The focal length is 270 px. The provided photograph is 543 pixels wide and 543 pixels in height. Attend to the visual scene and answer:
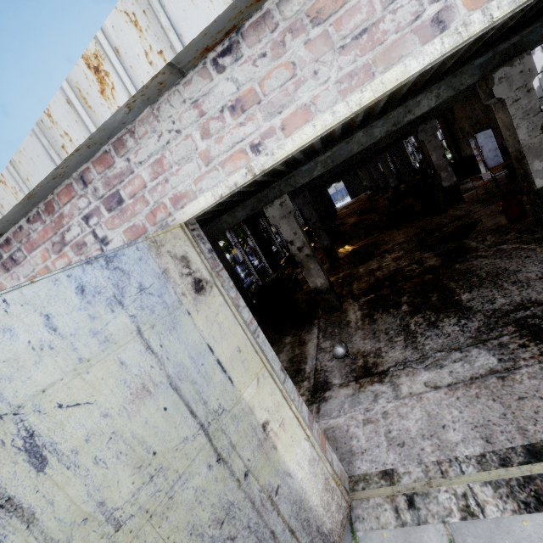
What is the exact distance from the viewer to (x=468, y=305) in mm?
5566

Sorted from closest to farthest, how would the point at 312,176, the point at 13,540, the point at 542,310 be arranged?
the point at 13,540
the point at 542,310
the point at 312,176

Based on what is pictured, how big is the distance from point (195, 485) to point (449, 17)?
385cm

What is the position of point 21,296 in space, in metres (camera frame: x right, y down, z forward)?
(-1.54, 0.15, 1.67)

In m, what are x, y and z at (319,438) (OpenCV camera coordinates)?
(0.60, 2.09, 3.40)

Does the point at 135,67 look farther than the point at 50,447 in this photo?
Yes

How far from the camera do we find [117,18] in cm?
211

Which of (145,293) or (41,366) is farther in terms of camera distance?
(145,293)

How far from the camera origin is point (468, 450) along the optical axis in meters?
3.19

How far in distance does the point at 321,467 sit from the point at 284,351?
4.82 meters

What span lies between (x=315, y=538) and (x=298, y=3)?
4.77m

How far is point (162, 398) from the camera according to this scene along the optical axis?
2.09 meters

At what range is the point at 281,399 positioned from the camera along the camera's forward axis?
2979 mm

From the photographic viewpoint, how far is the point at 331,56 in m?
2.08

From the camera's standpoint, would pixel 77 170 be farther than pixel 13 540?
Yes

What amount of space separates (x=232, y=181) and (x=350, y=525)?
13.5 ft

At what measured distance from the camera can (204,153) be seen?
2514 millimetres

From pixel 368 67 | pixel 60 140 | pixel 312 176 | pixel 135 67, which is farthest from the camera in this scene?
pixel 312 176

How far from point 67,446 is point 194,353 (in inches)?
39.3

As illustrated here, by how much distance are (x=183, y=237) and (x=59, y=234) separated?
166cm

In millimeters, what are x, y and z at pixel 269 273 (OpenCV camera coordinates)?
(-111, 111, 14234)

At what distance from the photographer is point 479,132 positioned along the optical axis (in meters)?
13.8

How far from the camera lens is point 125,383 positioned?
1.94m
